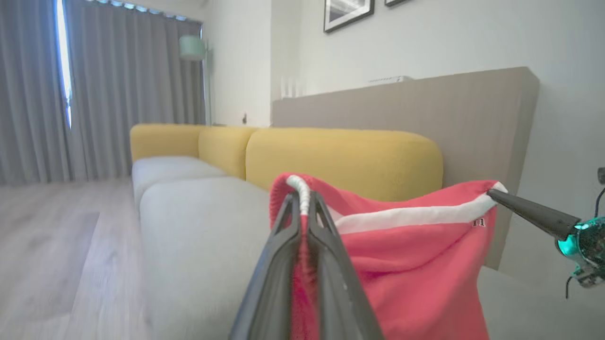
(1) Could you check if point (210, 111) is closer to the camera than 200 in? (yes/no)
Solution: Yes.
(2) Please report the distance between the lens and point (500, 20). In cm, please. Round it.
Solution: 90 cm.
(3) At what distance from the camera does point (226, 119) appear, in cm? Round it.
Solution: 265 cm.
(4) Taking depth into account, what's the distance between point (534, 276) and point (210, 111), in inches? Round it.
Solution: 134 in.
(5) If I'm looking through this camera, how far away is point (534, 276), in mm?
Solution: 844 mm.
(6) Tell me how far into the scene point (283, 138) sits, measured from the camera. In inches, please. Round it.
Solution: 48 in.
